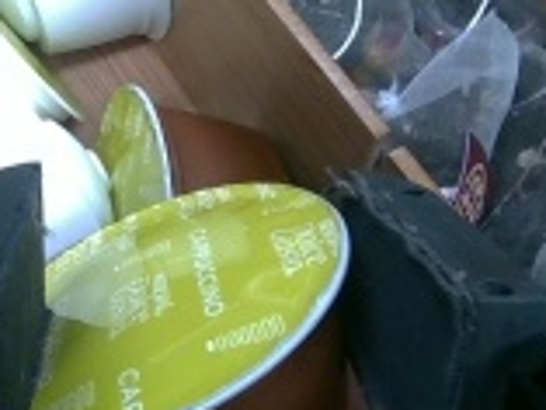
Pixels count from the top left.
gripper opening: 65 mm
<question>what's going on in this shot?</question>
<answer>a close-up of coffee capsules with yellow-green foil lids next to white ones by a wooden edge, with dark gripper parts at the sides and clear plastic in the background.</answer>
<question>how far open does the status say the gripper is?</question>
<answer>the status says it's open 65 mm.</answer>
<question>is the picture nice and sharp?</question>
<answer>no, it's fairly blurry and low-res.</answer>
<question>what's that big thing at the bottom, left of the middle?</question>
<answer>a cappuccino capsule with a green lid</answer>
<question>camera to the spot at (46, 140) distance pls
(in cm) Format: JSON</question>
<answer>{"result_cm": 13.7}</answer>
<question>The spot at (526, 255) is how far from the glossy green foil lid @ (186, 310), in cm? Format: JSON</question>
<answer>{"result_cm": 8.1}</answer>
